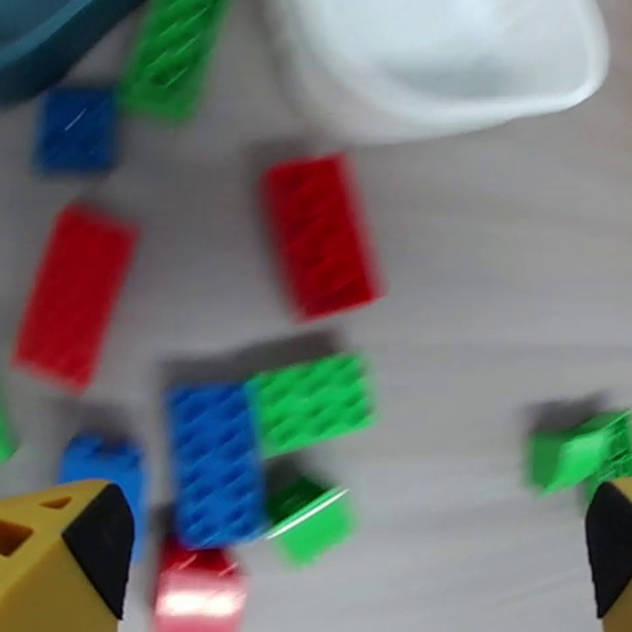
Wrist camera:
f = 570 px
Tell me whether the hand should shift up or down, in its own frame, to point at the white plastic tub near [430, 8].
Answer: up
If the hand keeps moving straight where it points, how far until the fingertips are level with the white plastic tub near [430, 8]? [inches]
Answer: roughly 10.8 in
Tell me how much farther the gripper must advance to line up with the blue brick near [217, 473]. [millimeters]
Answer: roughly 81 mm
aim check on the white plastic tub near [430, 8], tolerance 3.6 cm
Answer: no
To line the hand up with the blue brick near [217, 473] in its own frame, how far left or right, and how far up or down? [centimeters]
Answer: 4.8 cm left, 7.9 cm down
